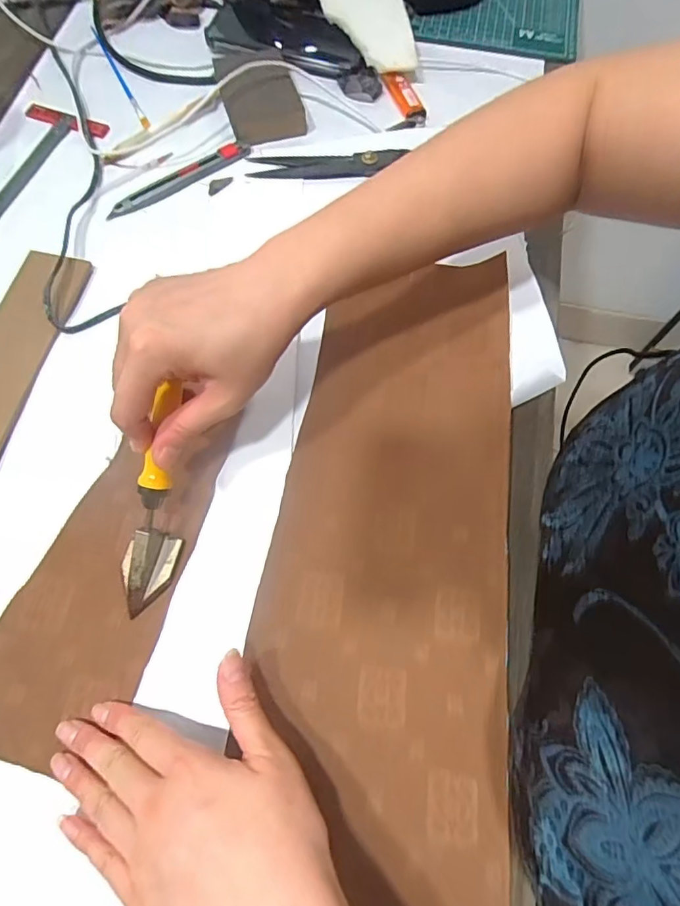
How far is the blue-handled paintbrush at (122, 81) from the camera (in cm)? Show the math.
Edges: (94, 28), (148, 129)
True size across the line of sight ≈ 12.4 cm
Apparent size = √((148 − 94)² + (129 − 28)²) = 115 px
Focal length ≈ 500 px
Distance = focal length × true size ÷ apparent size = 500 × 12.4 ÷ 115 = 53.9 cm
